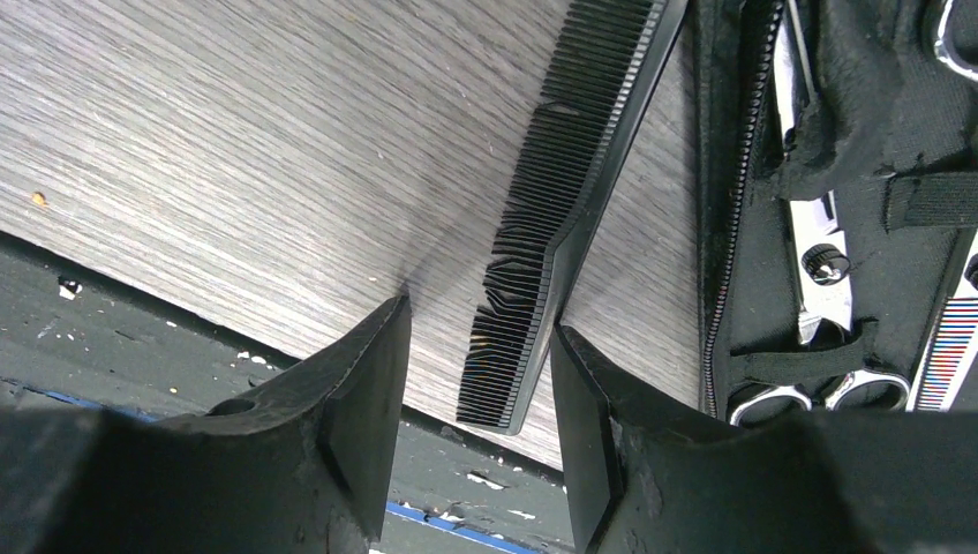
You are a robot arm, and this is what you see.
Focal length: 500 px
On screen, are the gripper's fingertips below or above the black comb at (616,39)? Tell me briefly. The gripper's fingertips appear below the black comb at (616,39) in the shot.
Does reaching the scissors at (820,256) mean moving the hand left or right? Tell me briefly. Looks like right.
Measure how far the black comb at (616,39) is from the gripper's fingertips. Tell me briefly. The fingertips are 0.086 metres from the black comb.
